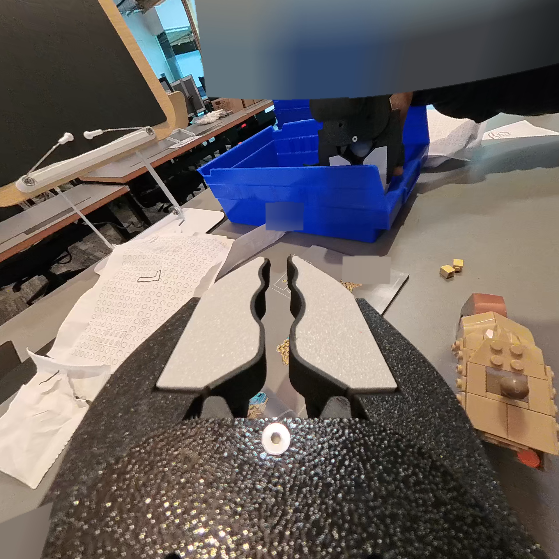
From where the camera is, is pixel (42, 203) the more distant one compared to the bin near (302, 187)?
Yes
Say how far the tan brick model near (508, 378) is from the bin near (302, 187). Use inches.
Close to 9.9 inches.
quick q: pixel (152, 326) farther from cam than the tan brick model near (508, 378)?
Yes
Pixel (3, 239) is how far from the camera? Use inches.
Close to 47.8 inches.
